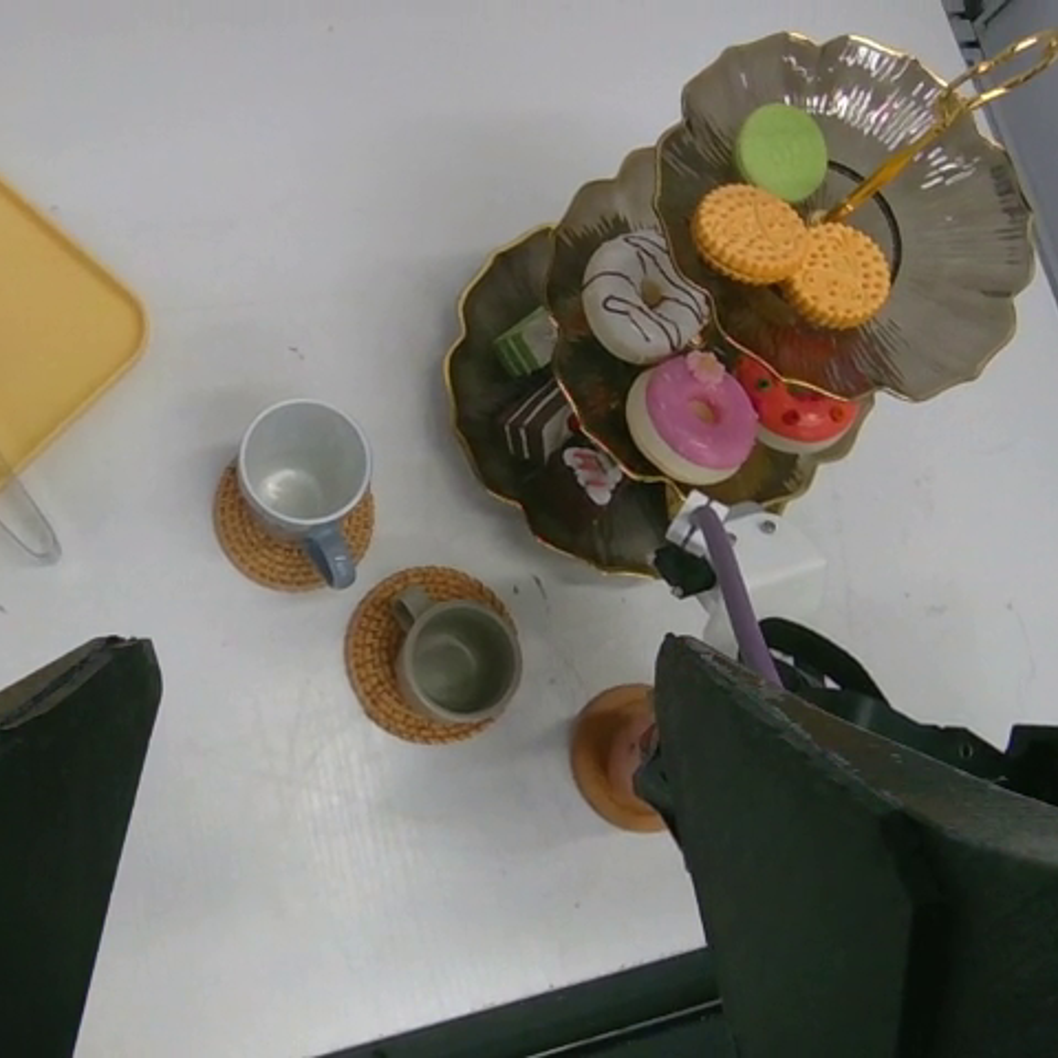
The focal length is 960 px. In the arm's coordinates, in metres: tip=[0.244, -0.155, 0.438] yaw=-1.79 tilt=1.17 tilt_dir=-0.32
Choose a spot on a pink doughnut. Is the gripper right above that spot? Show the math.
Pink doughnut: at (691, 413)
Spot straight below the gripper: (252, 774)
Gap right in the image ≈ 0.203 m
Gap up in the image ≈ 0.173 m
Image right, in the arm's axes = (cos(yaw), sin(yaw)) = (cos(-1.79), sin(-1.79)) = (-0.217, -0.976)
Image up, in the arm's axes = (-sin(yaw), cos(yaw)) = (0.976, -0.217)
Move = gap right × image right + gap up × image up = 0.203 × (-0.217, -0.976) + 0.173 × (0.976, -0.217) = (0.125, -0.236) m
New position = tip + move = (0.244, -0.155) + (0.125, -0.236) = (0.369, -0.391) m
Distance to move = √(0.125² + (-0.236)²) = 0.267 m
Lined up (within 0.02 m)? 0.267 ≥ 0.02, so no
